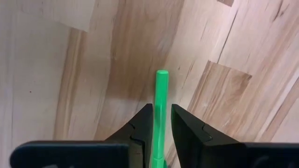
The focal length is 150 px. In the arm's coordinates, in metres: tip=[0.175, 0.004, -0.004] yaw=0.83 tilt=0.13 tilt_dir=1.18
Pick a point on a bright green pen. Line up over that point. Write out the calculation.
Bright green pen: pixel (161, 93)
Going straight down, the gripper lands at: (162, 106)
Gap right in the image ≈ 0.000 m
Gap up in the image ≈ 0.011 m
Image right, in the arm's axes = (cos(yaw), sin(yaw)) = (cos(0.83), sin(0.83)) = (0.675, 0.738)
Image up, in the arm's axes = (-sin(yaw), cos(yaw)) = (-0.738, 0.675)
Move = gap right × image right + gap up × image up = 0.000 × (0.675, 0.738) + 0.011 × (-0.738, 0.675) = (-0.008, 0.007) m
New position = tip + move = (0.175, 0.004) + (-0.008, 0.007) = (0.167, 0.011) m
Length of the move = √((-0.008)² + 0.007²) = 0.011 m
Lined up already (within 0.02 m)? 0.011 < 0.02, so yes
